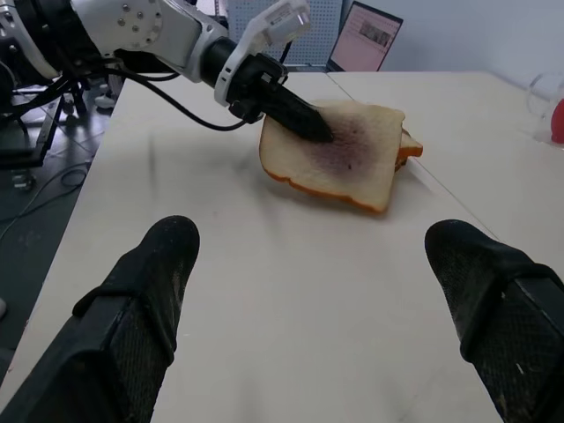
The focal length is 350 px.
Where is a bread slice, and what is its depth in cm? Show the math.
Location: (351, 169)
Opposite edges: (261, 136), (395, 163)
Size in pixels = √((395 - 261)² + (163 - 136)²) = 137 px
Physical size ≈ 13.8 cm
Depth = focal length × physical size / size in pixels = 350 × 13.8 / 137 = 35.3 cm
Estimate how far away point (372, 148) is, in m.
0.352
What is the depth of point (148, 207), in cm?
33.0
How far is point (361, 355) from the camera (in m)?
0.221
